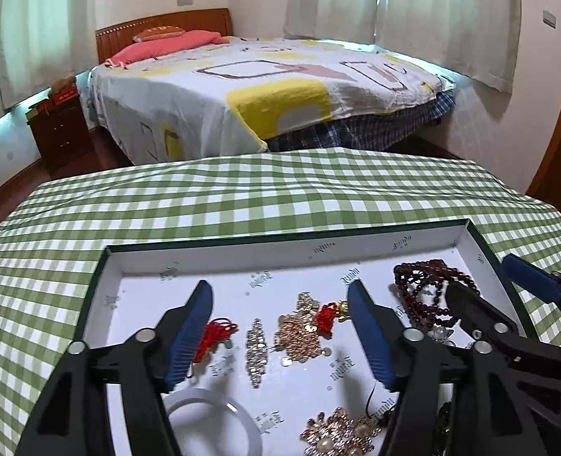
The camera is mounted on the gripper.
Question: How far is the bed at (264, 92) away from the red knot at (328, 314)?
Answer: 13.4 in

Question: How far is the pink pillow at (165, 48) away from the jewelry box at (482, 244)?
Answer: 77.8 in

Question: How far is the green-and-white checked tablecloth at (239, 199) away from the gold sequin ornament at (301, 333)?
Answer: 5.7 in

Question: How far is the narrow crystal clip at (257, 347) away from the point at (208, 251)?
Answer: 3.0 in

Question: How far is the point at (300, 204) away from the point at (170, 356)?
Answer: 7.6 in

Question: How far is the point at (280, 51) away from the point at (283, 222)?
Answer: 37.6 in

